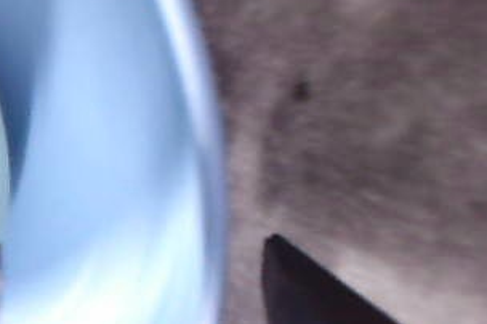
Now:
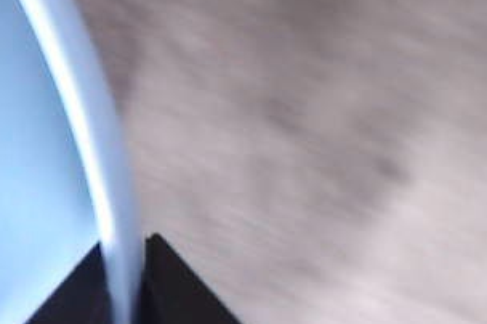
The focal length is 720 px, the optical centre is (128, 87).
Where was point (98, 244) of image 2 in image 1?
moved
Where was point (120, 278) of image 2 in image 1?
moved
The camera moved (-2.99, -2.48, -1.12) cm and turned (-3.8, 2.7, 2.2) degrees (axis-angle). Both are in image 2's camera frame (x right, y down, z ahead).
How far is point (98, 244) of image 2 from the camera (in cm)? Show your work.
In image 1: it moved, so can't triangulate
Estimated depth ≈ 11.7 cm
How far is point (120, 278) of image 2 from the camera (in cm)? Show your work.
In image 1: it moved, so can't triangulate
Estimated depth ≈ 10.2 cm
